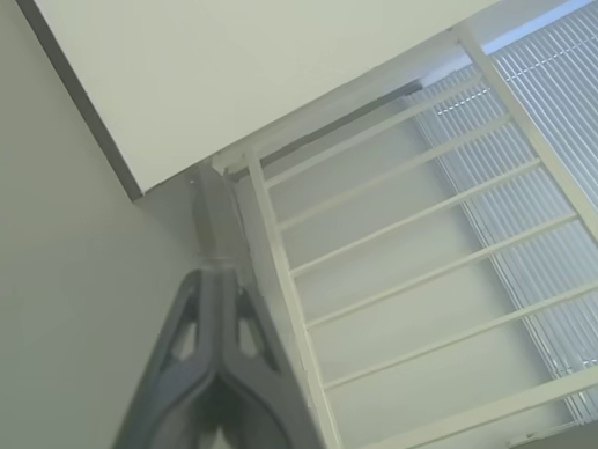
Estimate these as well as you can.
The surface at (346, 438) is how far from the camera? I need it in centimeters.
Somewhere near 132.0 centimeters.
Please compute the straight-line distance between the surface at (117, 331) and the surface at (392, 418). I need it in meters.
About 0.628 meters, straight-line.
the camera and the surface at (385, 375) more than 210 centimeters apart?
no
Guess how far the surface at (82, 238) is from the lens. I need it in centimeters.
The depth is 115.4 centimeters.
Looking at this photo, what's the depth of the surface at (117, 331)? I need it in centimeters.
It's 113.3 centimeters away.
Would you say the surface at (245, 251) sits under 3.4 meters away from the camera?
yes
